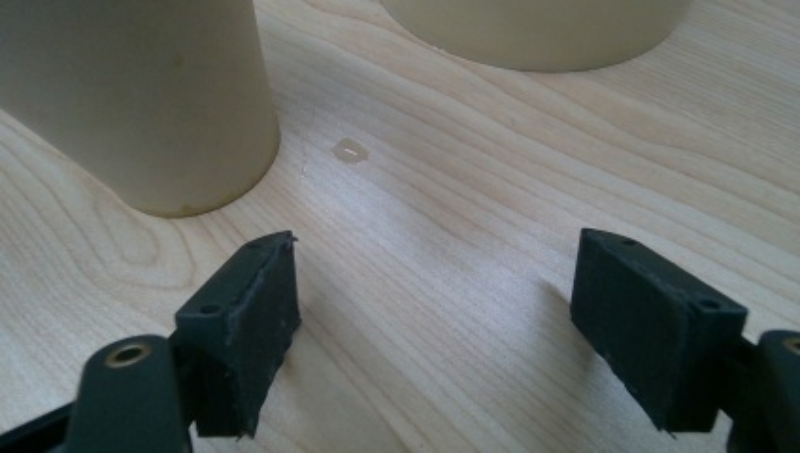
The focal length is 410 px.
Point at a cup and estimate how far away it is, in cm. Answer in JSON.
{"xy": [529, 34], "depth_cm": 13.8}
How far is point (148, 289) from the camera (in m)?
0.11
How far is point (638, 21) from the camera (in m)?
0.14
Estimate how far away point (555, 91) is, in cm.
14.3
